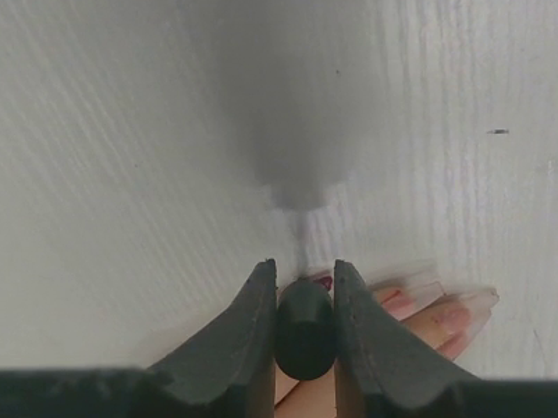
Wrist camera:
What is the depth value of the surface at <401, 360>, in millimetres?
roughly 81 mm
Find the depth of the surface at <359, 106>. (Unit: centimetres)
roughly 14.0 cm
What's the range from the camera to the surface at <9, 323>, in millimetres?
roughly 203 mm
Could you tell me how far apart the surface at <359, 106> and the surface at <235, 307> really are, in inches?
roughly 2.5 in
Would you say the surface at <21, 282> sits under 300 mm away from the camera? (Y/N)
Y
